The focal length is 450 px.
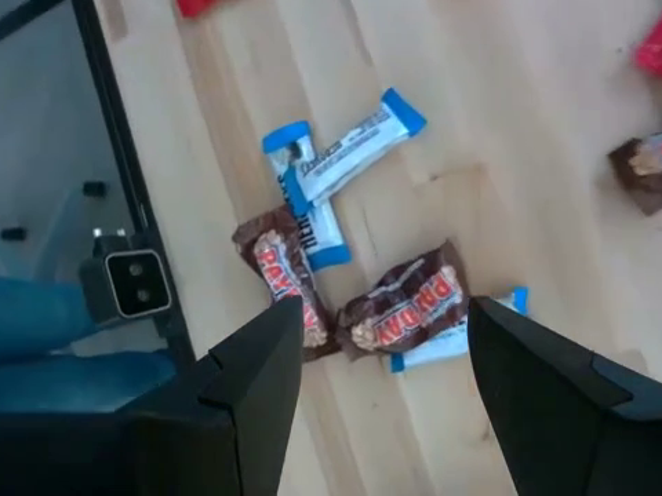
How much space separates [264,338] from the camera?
83mm

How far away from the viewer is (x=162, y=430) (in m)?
0.043

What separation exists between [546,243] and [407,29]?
150mm

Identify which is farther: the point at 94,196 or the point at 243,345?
the point at 94,196

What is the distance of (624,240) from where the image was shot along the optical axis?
22.9 centimetres

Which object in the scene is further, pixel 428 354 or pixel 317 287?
pixel 317 287

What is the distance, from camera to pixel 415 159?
0.267 metres

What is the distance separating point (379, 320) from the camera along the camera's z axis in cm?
25.4

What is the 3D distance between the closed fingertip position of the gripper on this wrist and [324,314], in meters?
0.170

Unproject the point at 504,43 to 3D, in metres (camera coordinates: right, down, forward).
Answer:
(0.098, -0.116, 0.247)

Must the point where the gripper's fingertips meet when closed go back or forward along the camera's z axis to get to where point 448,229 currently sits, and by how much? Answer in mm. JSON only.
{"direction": "forward", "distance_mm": 153}

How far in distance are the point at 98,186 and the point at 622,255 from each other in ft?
4.855

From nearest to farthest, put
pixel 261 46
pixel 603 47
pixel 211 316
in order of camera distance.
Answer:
1. pixel 603 47
2. pixel 261 46
3. pixel 211 316

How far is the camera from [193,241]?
0.326 meters

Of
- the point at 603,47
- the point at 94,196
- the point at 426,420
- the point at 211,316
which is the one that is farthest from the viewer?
the point at 94,196

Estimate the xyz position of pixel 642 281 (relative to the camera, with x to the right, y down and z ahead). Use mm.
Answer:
(165, 18, 226)

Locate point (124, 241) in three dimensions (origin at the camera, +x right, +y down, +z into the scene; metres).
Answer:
(-0.142, -0.004, 0.316)

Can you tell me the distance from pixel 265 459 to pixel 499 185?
0.217 metres

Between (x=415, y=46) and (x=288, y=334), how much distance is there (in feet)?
0.759

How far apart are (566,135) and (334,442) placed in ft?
0.769

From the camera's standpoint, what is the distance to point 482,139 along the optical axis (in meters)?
0.253

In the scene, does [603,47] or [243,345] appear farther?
[603,47]

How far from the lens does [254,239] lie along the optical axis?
0.908ft

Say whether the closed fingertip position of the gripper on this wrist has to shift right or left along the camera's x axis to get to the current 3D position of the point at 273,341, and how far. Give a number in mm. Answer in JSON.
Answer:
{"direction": "left", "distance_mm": 27}

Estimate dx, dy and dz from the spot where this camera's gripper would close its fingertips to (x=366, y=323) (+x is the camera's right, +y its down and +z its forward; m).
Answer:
(0.004, 0.025, 0.149)

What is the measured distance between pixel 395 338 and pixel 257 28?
22.2 cm

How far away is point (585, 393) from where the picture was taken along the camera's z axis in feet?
0.197
